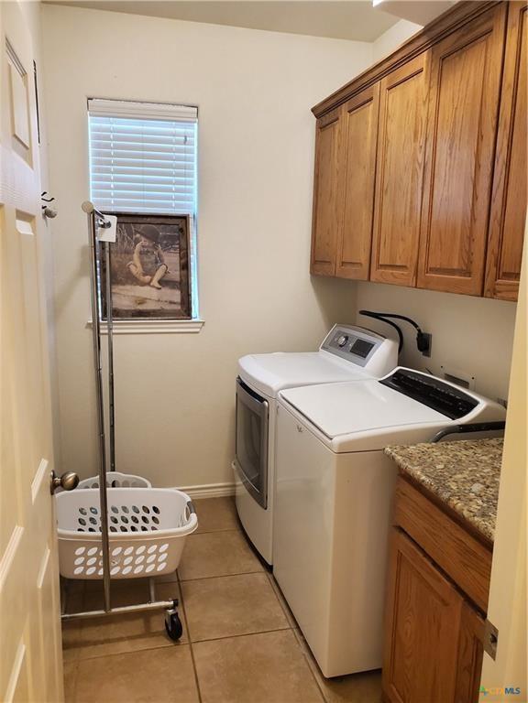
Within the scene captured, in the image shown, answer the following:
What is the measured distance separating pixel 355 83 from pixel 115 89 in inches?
46.9

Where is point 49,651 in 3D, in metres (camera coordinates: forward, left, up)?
(1.23, 0.49, -0.69)

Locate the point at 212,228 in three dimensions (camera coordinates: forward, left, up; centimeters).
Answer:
(293, 28, 67)

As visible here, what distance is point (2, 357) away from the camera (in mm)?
834

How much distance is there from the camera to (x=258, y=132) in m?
2.90

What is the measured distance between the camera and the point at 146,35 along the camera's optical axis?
2.68m

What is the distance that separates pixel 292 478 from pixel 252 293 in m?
1.27

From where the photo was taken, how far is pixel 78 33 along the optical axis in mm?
2602

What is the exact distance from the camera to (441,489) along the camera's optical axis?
4.45 feet

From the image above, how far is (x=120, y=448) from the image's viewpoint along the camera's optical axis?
119 inches

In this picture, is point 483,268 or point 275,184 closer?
point 483,268

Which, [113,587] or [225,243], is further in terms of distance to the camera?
[225,243]

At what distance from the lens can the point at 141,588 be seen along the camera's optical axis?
239cm

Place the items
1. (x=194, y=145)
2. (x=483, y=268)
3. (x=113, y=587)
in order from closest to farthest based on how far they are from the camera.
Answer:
(x=483, y=268) < (x=113, y=587) < (x=194, y=145)

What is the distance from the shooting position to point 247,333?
3.09 m

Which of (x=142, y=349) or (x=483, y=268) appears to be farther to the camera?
(x=142, y=349)

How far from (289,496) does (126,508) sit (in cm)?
83

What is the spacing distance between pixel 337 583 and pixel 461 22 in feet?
6.11

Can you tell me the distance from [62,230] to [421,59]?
72.0 inches

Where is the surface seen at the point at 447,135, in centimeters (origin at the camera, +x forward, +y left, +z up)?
(182, -62, 73)

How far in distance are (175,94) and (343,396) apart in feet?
5.93

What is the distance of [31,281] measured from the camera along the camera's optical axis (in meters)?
1.12

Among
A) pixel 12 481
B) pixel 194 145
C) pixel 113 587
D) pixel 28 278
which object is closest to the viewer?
pixel 12 481
